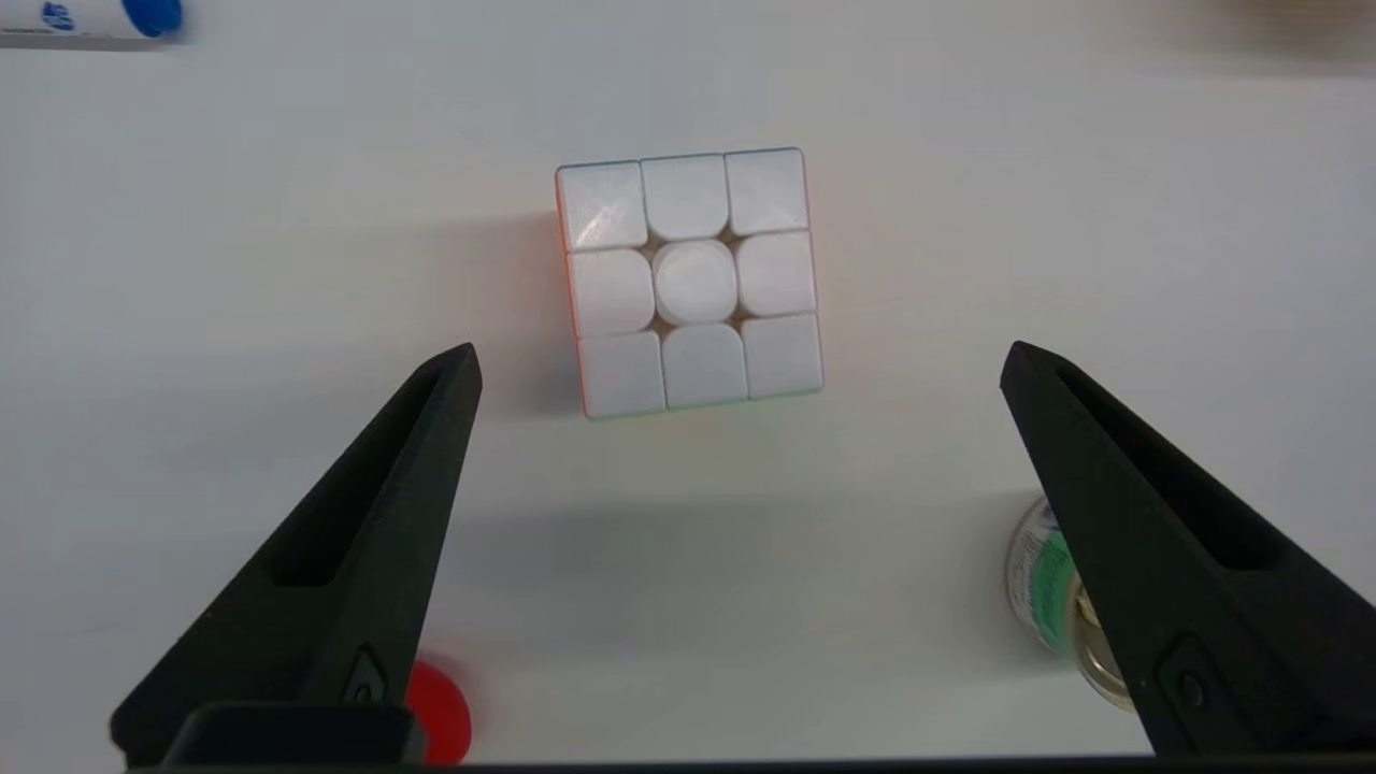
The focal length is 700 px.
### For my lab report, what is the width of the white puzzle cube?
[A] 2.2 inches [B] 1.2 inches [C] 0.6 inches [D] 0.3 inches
[A]

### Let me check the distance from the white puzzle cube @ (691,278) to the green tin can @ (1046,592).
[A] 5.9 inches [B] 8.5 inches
[A]

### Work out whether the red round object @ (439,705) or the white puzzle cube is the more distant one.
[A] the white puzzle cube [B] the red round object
[B]

